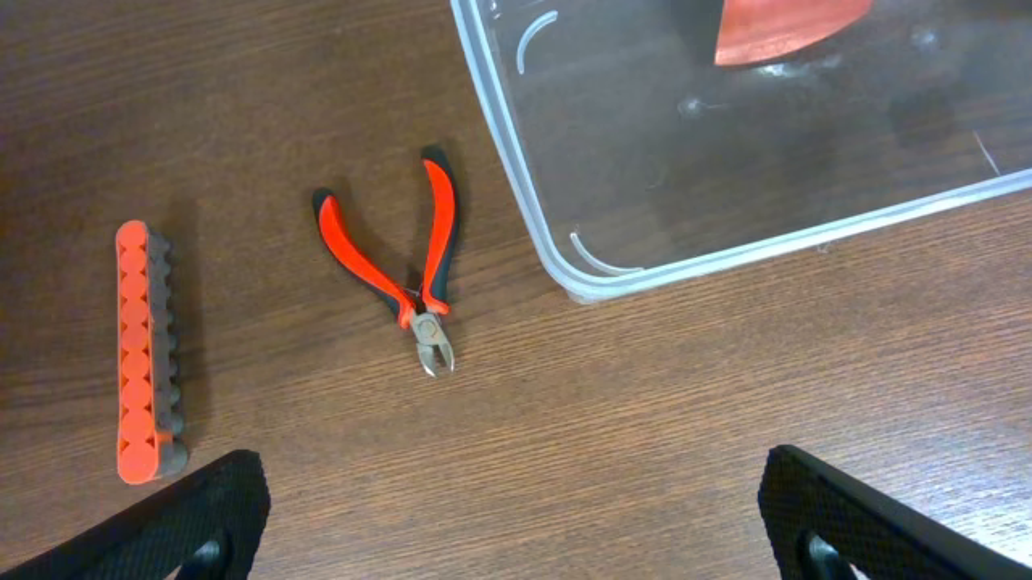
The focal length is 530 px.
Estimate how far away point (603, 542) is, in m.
0.23
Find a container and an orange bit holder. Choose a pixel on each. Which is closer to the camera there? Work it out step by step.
Container: pixel (694, 166), depth ≈ 25.5 cm
Orange bit holder: pixel (152, 451), depth ≈ 22.7 cm
Depths: 22.7 < 25.5
Closer: orange bit holder
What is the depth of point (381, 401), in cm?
24.5
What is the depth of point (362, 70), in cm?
27.9
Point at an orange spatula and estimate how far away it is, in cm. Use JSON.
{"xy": [768, 26], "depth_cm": 24.8}
